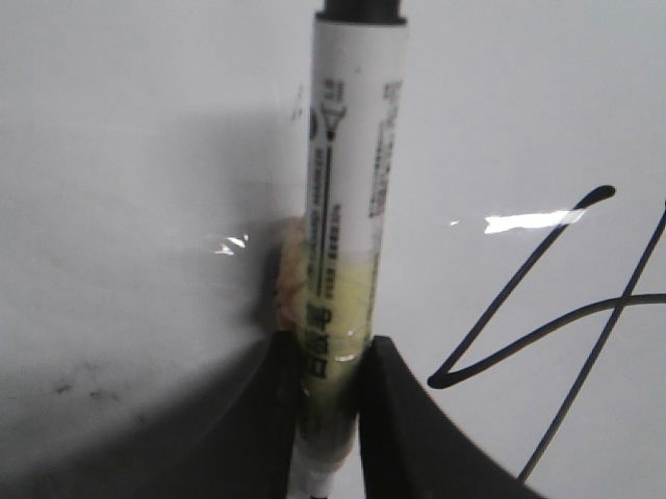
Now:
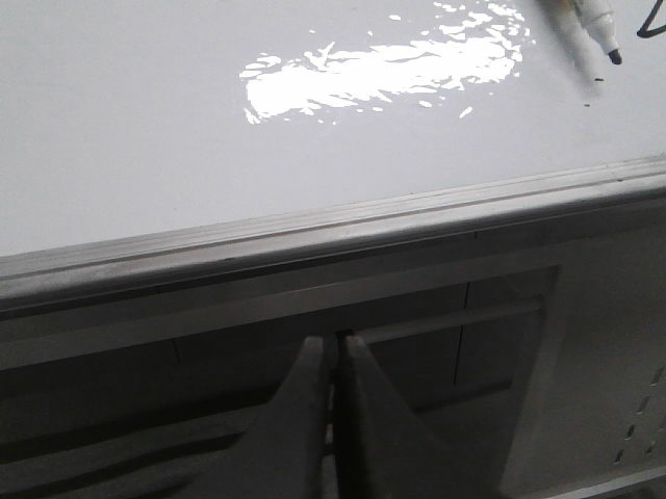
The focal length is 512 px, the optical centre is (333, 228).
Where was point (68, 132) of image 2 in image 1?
out of view
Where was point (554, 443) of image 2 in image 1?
out of view
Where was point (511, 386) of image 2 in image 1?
out of view
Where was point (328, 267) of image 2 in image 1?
out of view
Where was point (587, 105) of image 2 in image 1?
out of view
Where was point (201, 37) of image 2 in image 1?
out of view
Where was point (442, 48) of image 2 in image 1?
out of view
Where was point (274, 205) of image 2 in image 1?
out of view
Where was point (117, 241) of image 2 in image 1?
out of view
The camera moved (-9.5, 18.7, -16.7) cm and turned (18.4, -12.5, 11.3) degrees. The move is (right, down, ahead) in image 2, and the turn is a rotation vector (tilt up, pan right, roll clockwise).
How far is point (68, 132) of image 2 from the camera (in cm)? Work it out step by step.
In image 1: out of view, so can't triangulate
Estimated depth: about 23.4 cm
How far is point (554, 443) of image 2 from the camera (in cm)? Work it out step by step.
In image 1: out of view, so can't triangulate
Estimated depth: about 49.4 cm
